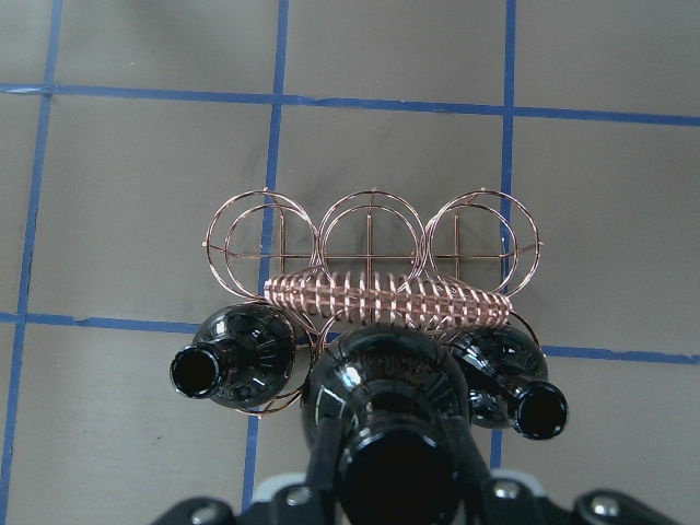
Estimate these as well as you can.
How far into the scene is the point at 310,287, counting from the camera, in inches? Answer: It's about 7.3 inches away.
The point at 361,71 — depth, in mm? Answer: Depth: 522 millimetres.
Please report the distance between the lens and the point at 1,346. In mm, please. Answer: 511 millimetres.
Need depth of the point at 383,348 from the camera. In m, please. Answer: Somewhere near 0.199 metres.
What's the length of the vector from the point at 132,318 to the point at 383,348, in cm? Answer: The distance is about 39.2 centimetres.
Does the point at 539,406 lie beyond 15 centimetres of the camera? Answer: Yes.
